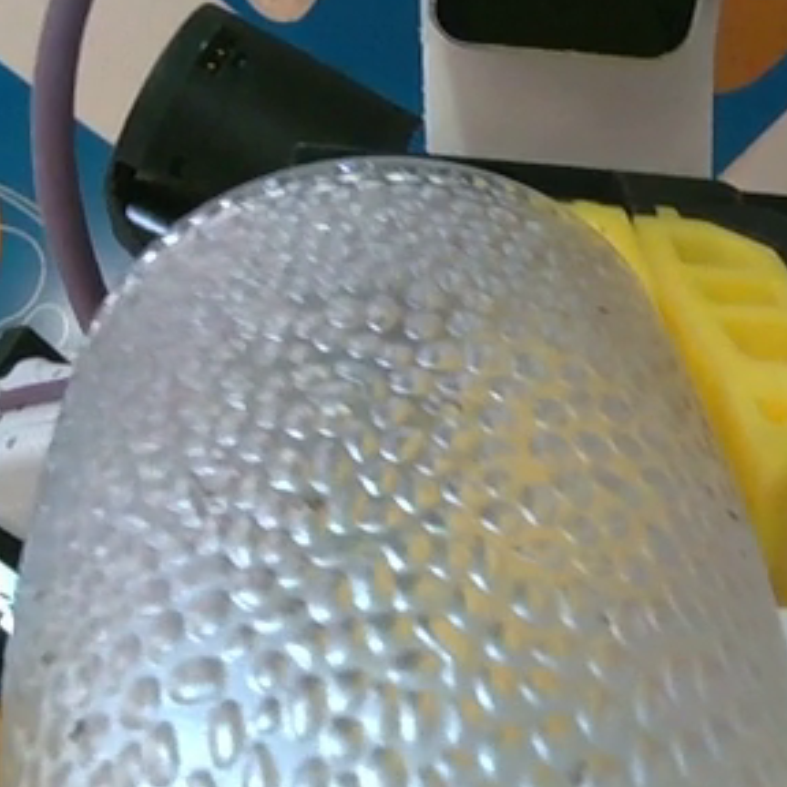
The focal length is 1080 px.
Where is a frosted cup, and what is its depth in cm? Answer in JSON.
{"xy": [403, 703], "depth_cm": 6.6}
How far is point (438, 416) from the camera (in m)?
0.083
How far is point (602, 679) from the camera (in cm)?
7.0
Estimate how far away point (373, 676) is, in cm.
6.7
